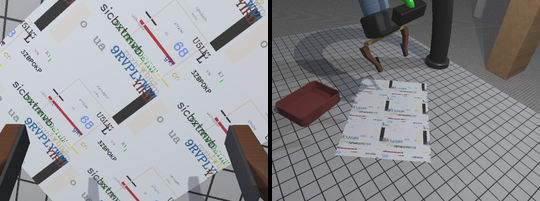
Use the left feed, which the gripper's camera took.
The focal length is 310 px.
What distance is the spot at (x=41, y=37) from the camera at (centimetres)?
Its depth is about 26.4 cm.

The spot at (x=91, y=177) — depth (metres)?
0.292 m.

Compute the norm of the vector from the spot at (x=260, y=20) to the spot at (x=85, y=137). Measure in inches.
Looks like 7.0 in.

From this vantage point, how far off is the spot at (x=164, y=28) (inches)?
10.0 in or so.

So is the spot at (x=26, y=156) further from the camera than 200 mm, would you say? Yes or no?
yes

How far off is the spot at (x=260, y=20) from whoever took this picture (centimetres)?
About 24.7 cm.

